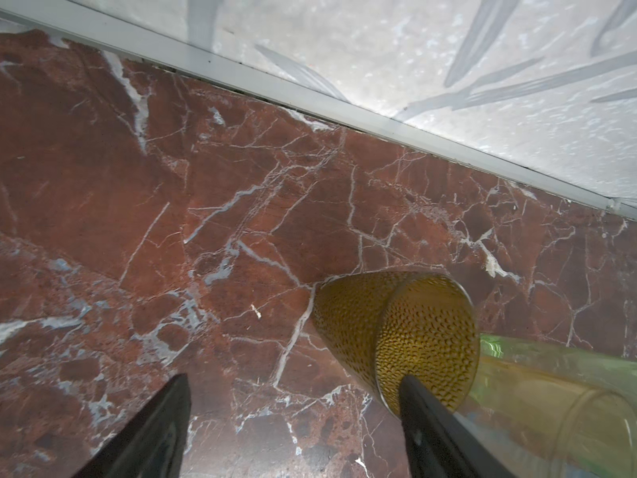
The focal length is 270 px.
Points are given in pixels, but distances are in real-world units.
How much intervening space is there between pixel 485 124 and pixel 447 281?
0.223 m

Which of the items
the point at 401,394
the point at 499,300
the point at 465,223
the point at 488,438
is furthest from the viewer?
the point at 499,300

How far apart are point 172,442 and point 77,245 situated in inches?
5.72

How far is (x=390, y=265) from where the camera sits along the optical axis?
26.5 centimetres

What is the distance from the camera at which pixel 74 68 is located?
16.0 centimetres

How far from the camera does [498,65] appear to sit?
0.226 m

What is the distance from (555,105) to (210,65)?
1.035 ft

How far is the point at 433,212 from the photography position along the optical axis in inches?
11.52

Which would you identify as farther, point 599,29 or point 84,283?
point 599,29

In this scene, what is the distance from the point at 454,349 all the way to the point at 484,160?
0.852ft

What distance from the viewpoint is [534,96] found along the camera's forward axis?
261 millimetres

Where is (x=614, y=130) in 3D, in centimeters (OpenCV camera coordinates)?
(31.1, -10.8, 30.9)

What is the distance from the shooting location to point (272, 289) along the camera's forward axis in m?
0.213

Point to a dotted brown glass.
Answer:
(405, 331)

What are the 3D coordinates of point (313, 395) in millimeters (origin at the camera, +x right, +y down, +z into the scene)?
(-6, 122, 225)

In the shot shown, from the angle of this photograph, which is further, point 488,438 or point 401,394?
point 488,438

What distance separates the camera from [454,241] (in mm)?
304

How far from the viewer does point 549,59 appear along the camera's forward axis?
8.63 inches
